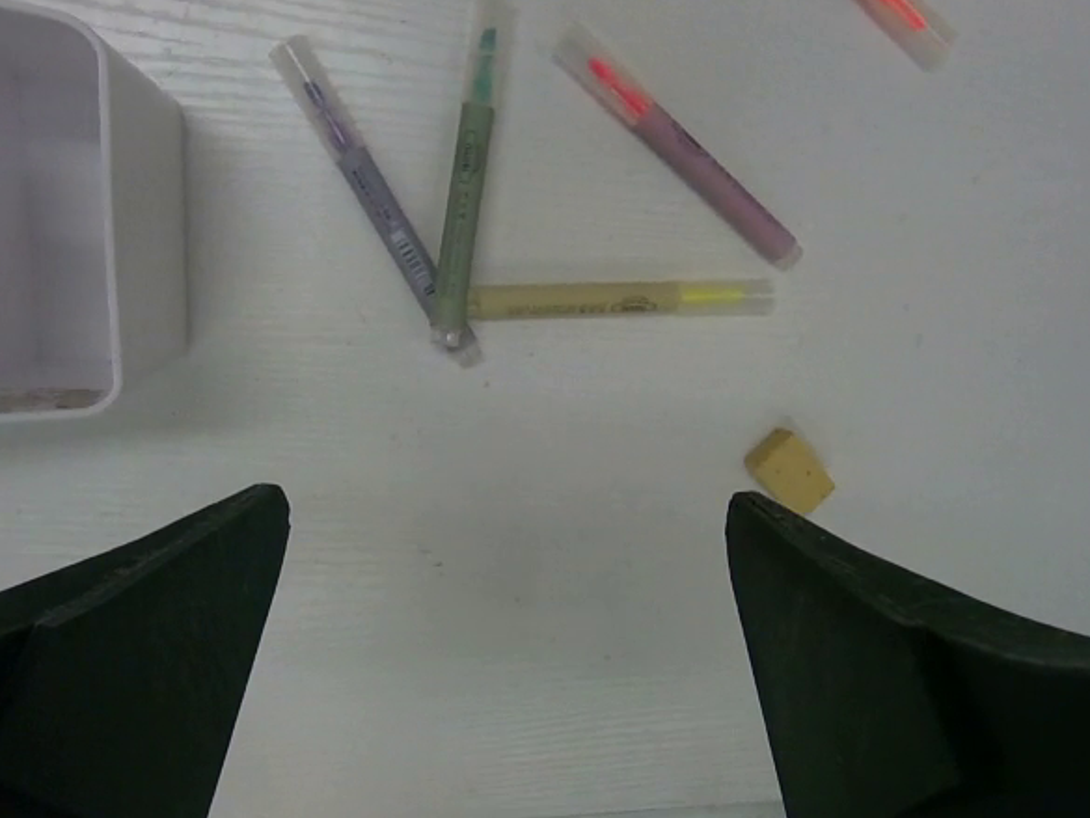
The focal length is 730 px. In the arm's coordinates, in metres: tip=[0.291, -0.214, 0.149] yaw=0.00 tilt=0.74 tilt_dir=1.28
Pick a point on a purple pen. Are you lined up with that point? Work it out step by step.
Purple pen: at (584, 58)
Spot straight below the gripper: (430, 407)
Offset right in the image ≈ 0.055 m
Offset up in the image ≈ 0.123 m
Image right, in the arm's axes = (cos(yaw), sin(yaw)) = (cos(0.00), sin(0.00)) = (1.000, 0.000)
Image up, in the arm's axes = (-sin(yaw), cos(yaw)) = (0.000, 1.000)
Move = offset right × image right + offset up × image up = 0.055 × (1.000, 0.000) + 0.123 × (0.000, 1.000) = (0.055, 0.123) m
Goal = tip + move = (0.291, -0.214) + (0.055, 0.123) = (0.346, -0.091) m
Distance to move = √(0.055² + 0.123²) = 0.135 m
Lined up (within 0.02 m)? 0.135 ≥ 0.02, so no
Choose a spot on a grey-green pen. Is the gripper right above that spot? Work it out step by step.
Grey-green pen: at (468, 179)
Spot straight below the gripper: (430, 407)
Offset right in the image ≈ 0.013 m
Offset up in the image ≈ 0.080 m
Image right, in the arm's axes = (cos(yaw), sin(yaw)) = (cos(0.00), sin(0.00)) = (1.000, 0.000)
Image up, in the arm's axes = (-sin(yaw), cos(yaw)) = (0.000, 1.000)
Move = offset right × image right + offset up × image up = 0.013 × (1.000, 0.000) + 0.080 × (0.000, 1.000) = (0.013, 0.080) m
Goal = tip + move = (0.291, -0.214) + (0.013, 0.080) = (0.304, -0.134) m
Distance to move = √(0.013² + 0.080²) = 0.081 m
Lined up (within 0.02 m)? 0.081 ≥ 0.02, so no
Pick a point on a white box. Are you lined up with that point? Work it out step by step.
White box: at (62, 142)
Spot straight below the gripper: (430, 407)
Offset right in the image ≈ -0.114 m
Offset up in the image ≈ 0.089 m
Image right, in the arm's axes = (cos(yaw), sin(yaw)) = (cos(0.00), sin(0.00)) = (1.000, 0.000)
Image up, in the arm's axes = (-sin(yaw), cos(yaw)) = (0.000, 1.000)
Move = offset right × image right + offset up × image up = -0.114 × (1.000, 0.000) + 0.089 × (0.000, 1.000) = (-0.114, 0.089) m
Goal = tip + move = (0.291, -0.214) + (-0.114, 0.089) = (0.177, -0.125) m
Distance to move = √((-0.114)² + 0.089²) = 0.145 m
Lined up (within 0.02 m)? 0.145 ≥ 0.02, so no
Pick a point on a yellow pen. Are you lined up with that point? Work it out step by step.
Yellow pen: at (641, 297)
Spot straight below the gripper: (430, 407)
Offset right in the image ≈ 0.079 m
Offset up in the image ≈ 0.040 m
Image right, in the arm's axes = (cos(yaw), sin(yaw)) = (cos(0.00), sin(0.00)) = (1.000, 0.000)
Image up, in the arm's axes = (-sin(yaw), cos(yaw)) = (0.000, 1.000)
Move = offset right × image right + offset up × image up = 0.079 × (1.000, 0.000) + 0.040 × (0.000, 1.000) = (0.079, 0.040) m
Goal = tip + move = (0.291, -0.214) + (0.079, 0.040) = (0.370, -0.174) m
Distance to move = √(0.079² + 0.040²) = 0.089 m
Lined up (within 0.02 m)? 0.089 ≥ 0.02, so no
